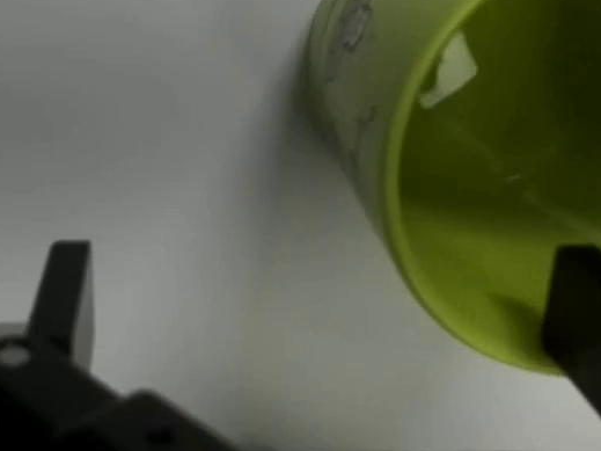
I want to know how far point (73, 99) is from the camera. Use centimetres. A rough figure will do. 23 centimetres
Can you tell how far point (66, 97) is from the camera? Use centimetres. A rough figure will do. 23 centimetres
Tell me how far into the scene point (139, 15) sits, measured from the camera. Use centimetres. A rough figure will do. 23 centimetres
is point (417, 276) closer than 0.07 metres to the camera no
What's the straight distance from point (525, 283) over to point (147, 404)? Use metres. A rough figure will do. 0.12 metres
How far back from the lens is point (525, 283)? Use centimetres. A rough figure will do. 20 centimetres
